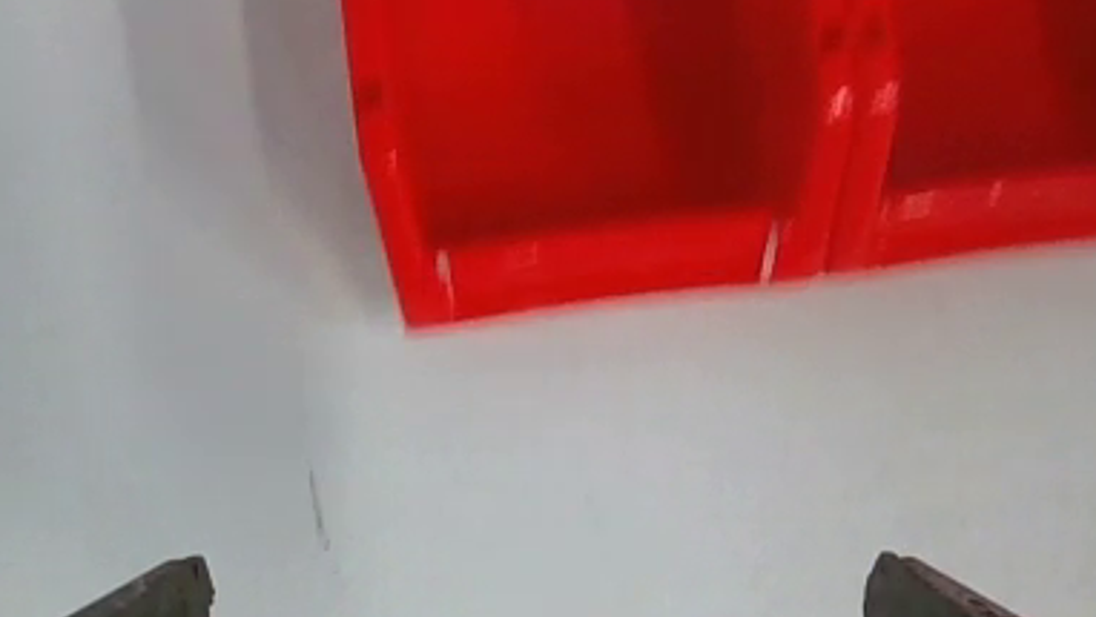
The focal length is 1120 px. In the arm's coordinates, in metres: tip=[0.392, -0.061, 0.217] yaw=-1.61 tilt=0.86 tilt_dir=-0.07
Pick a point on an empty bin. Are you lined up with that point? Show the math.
Empty bin: at (816, 7)
Going straight down, the gripper lands at: (523, 487)
Error right in the picture ~ 0.072 m
Error up in the picture ~ 0.123 m
Picture right, in the arm's axes = (cos(yaw), sin(yaw)) = (cos(-1.61), sin(-1.61)) = (-0.039, -0.999)
Picture up, in the arm's axes = (-sin(yaw), cos(yaw)) = (0.999, -0.039)
Move = error right * picture right + error up * picture up = 0.072 * (-0.039, -0.999) + 0.123 * (0.999, -0.039) = (0.120, -0.077) m
Target = tip + move = (0.392, -0.061) + (0.120, -0.077) = (0.512, -0.138) m
Length of the move = sqrt(0.120**2 + (-0.077)**2) = 0.143 m
Lined up (within 0.02 m)? 0.143 >= 0.02, so no
